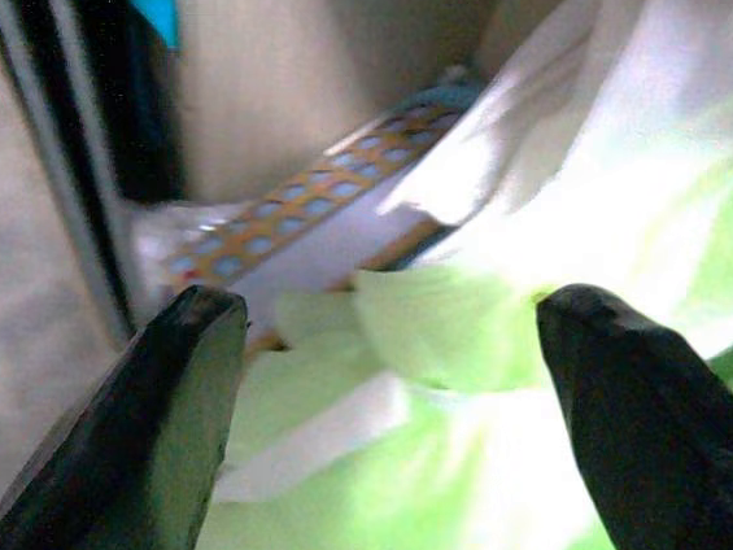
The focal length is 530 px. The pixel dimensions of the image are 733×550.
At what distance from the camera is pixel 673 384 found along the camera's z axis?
0.219ft

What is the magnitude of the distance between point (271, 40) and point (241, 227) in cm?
18.5

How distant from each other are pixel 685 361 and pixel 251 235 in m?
0.495

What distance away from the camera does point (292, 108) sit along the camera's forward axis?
561mm

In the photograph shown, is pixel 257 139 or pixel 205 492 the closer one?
pixel 205 492

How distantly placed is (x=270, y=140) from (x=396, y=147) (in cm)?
14.0

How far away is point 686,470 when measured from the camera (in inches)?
2.42

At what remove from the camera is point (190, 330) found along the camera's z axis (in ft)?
0.249

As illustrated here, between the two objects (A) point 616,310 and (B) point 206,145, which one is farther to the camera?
(B) point 206,145

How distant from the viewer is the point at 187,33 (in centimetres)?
44.3

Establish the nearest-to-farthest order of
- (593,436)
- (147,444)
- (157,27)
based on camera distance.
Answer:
(147,444) < (593,436) < (157,27)

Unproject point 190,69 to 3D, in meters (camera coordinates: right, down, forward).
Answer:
(-0.161, -0.187, 0.471)

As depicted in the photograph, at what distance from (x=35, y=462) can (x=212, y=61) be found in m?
0.470

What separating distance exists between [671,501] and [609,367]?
0.019 m

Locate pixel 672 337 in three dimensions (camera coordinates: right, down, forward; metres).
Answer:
(0.044, 0.009, 0.076)

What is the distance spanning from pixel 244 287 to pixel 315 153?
0.650ft

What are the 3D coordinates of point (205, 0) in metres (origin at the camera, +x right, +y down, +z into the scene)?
(-0.131, -0.224, 0.421)

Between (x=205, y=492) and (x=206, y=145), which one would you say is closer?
(x=205, y=492)

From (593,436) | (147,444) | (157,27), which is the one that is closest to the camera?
(147,444)

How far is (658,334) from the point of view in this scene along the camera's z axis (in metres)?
0.076

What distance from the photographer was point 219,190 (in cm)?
59.9

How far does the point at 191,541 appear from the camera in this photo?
8.0 centimetres

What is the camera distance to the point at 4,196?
2.920 ft
